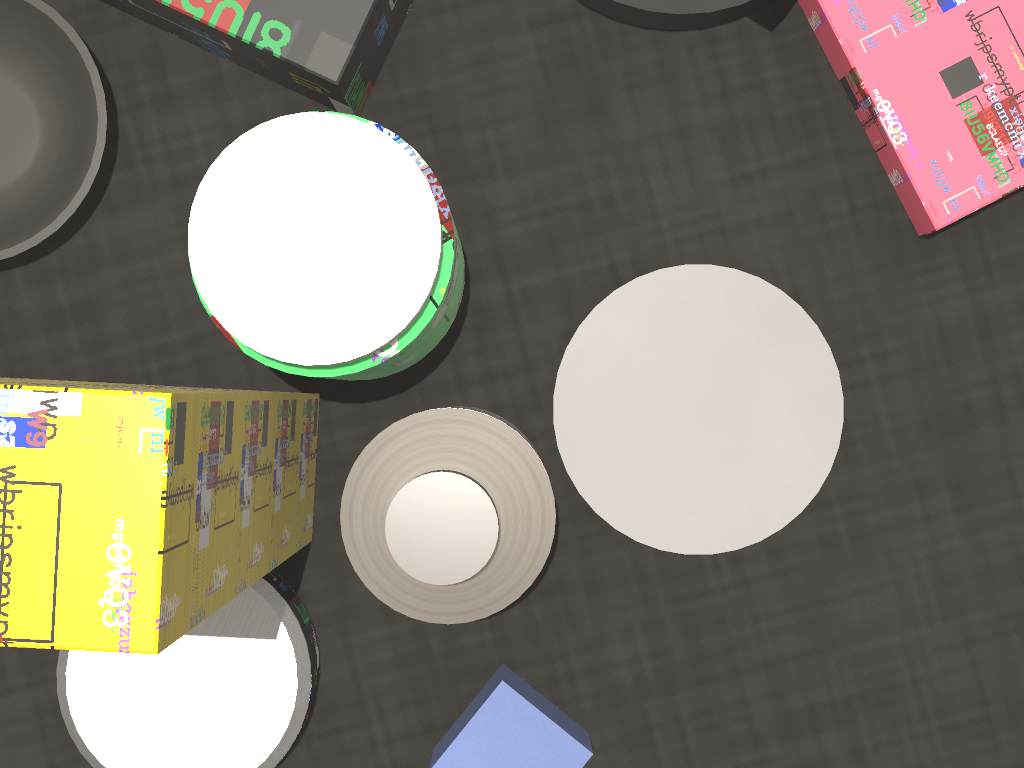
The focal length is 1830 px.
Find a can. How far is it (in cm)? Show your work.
Position in the image: (199, 690)
Edge pixels: (75, 743), (318, 651)
Span in the image = √((318 - 75)² + (743 - 651)²) = 260 px
Actual span ≈ 8.5 cm
Depth = focal length · actual span / span in the image = 1830 · 8.5 / 260 = 59.8 cm
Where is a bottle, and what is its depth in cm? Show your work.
Position in the image: (448, 515)
Edge pixels: (419, 412), (476, 619)
Span in the image = √((476 - 419)² + (619 - 412)²) = 215 px
Actual span ≈ 6.2 cm
Depth = focal length · actual span / span in the image = 1830 · 6.2 / 215 = 52.8 cm
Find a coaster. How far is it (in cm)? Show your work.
Position in the image: (698, 409)
Edge pixels: (553, 410), (842, 410)
Span in the image = 842 - 553 = 289 px
Actual span ≈ 10.1 cm
Depth = focal length · actual span / span in the image = 1830 · 10.1 / 289 = 64.0 cm
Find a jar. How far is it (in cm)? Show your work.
Position in the image: (326, 248)
Edge pixels: (188, 246), (461, 246)
Span in the image = 461 - 188 = 273 px
Actual span ≈ 8.1 cm
Depth = focal length · actual span / span in the image = 1830 · 8.1 / 273 = 54.3 cm
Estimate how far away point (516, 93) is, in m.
0.642
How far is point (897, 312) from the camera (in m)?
0.642
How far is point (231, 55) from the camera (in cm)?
62.2
